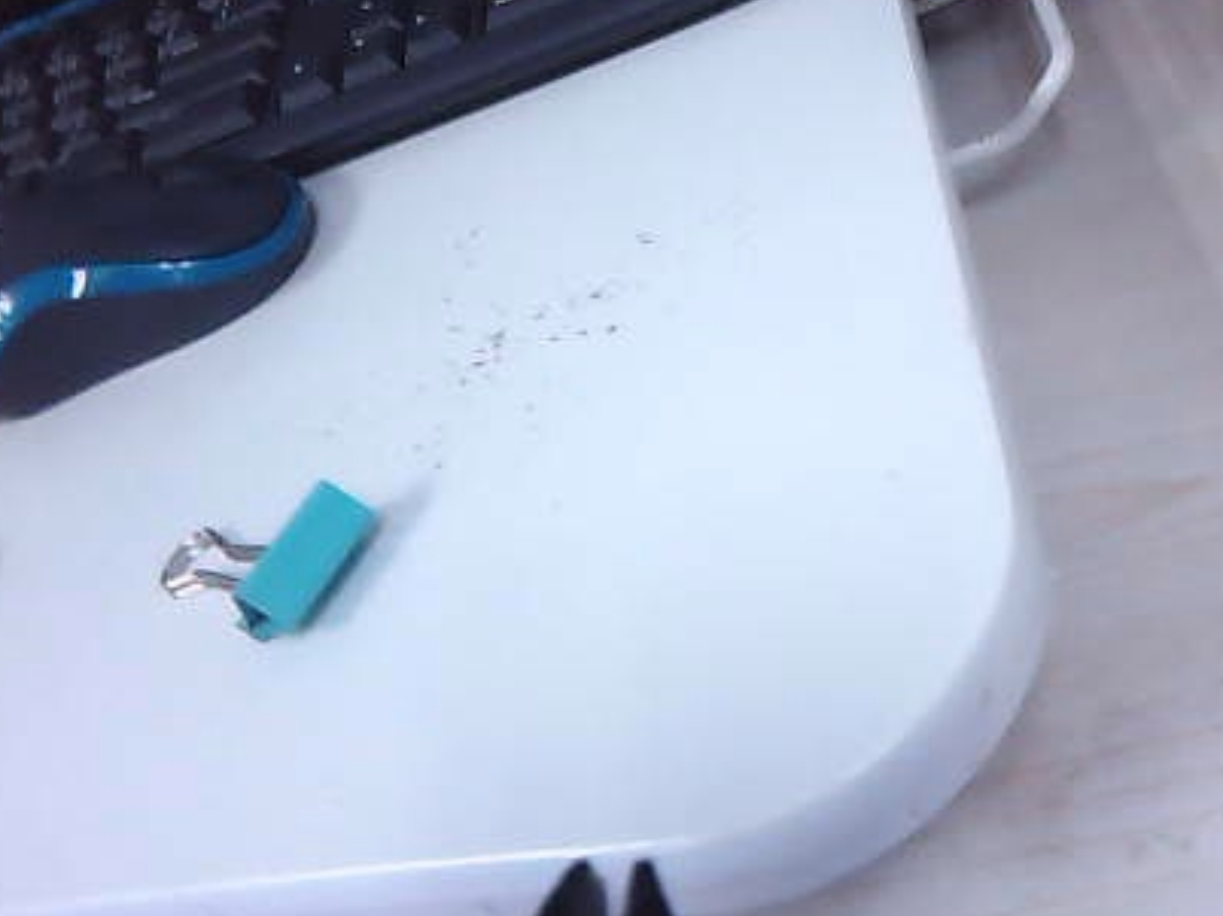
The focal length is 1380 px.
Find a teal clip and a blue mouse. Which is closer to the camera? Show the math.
Teal clip: pixel (290, 573), depth: about 23.6 cm
Blue mouse: pixel (95, 278), depth: about 32.1 cm
Compare the depths: 23.6 < 32.1
Answer: teal clip
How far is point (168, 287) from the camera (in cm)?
32.5
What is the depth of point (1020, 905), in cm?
21.6
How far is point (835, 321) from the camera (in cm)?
24.8
